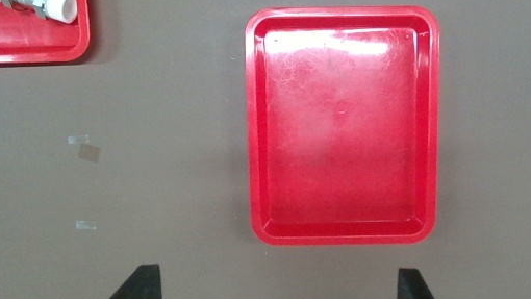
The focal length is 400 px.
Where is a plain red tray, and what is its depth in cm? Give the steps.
Pixel: (343, 80)
Endpoints: (341, 7), (345, 243)
Apparent span = sqrt((345 - 341)^2 + (243 - 7)^2) = 236 px
True span: about 32.8 cm
Depth = focal length * true span / apparent span = 400 * 32.8 / 236 = 55.6 cm
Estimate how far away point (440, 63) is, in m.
0.575
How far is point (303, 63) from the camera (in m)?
0.575
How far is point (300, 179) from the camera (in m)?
0.596
